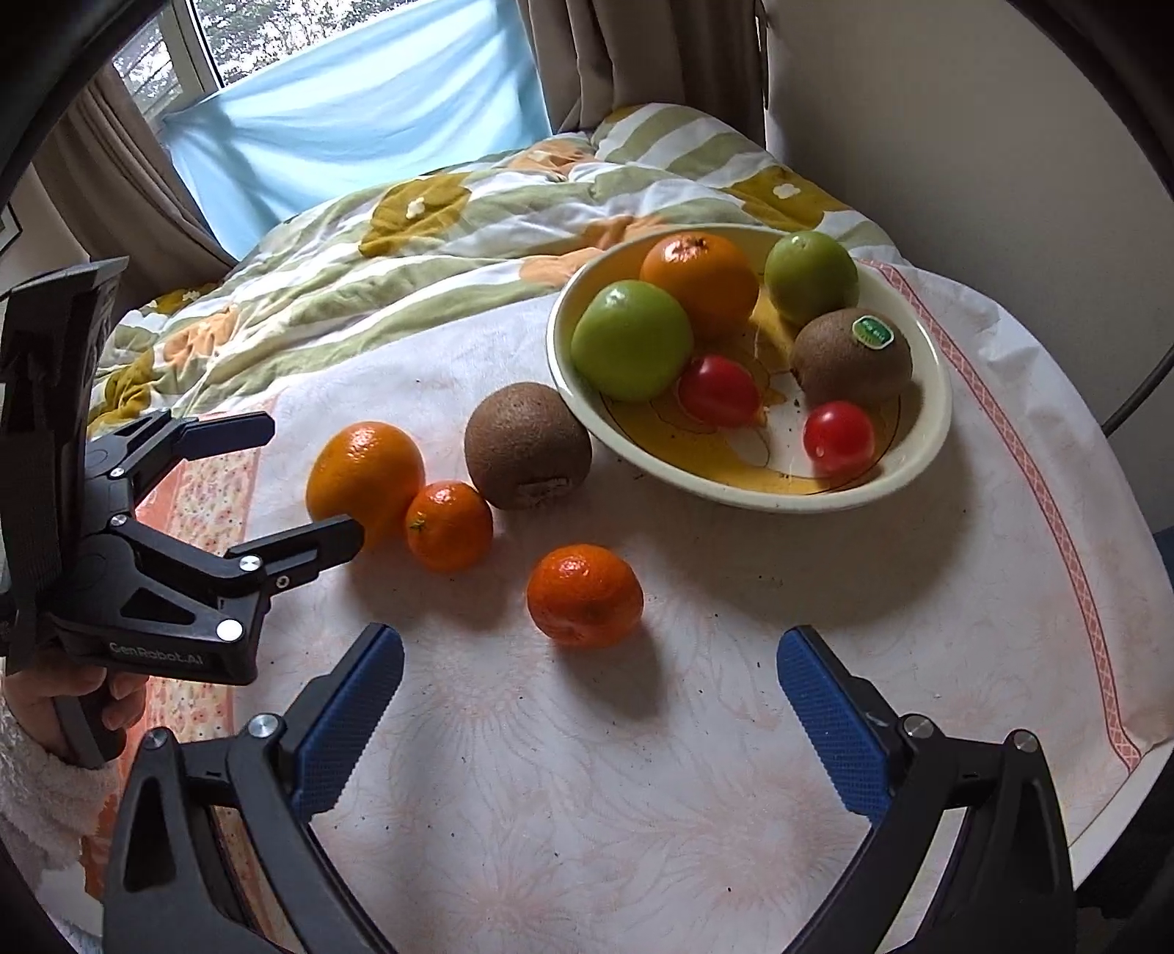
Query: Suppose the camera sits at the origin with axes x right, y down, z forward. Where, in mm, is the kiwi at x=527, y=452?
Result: (-22, -19, 166)
